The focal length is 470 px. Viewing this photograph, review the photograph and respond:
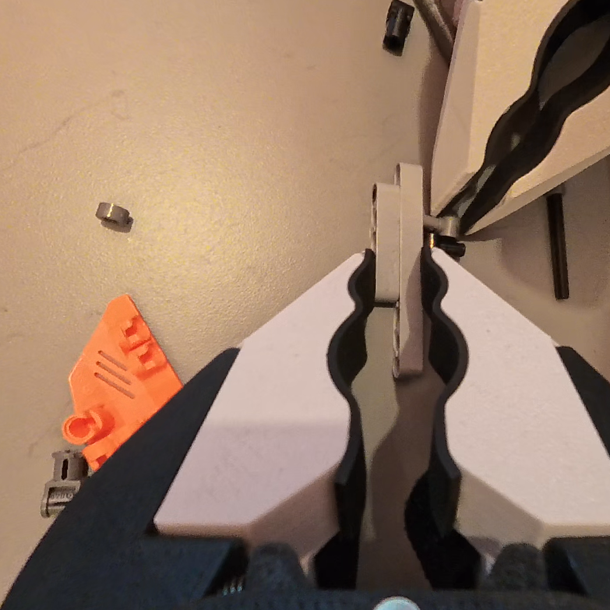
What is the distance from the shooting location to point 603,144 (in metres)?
0.12

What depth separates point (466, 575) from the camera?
14.5 centimetres

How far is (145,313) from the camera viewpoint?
14.5 centimetres

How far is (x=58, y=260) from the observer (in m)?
0.14

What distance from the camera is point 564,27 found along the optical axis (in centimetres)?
15.8

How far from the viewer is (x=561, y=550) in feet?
0.18

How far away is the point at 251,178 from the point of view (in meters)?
0.15

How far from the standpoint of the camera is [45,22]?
0.15m

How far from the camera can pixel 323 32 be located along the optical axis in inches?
6.39
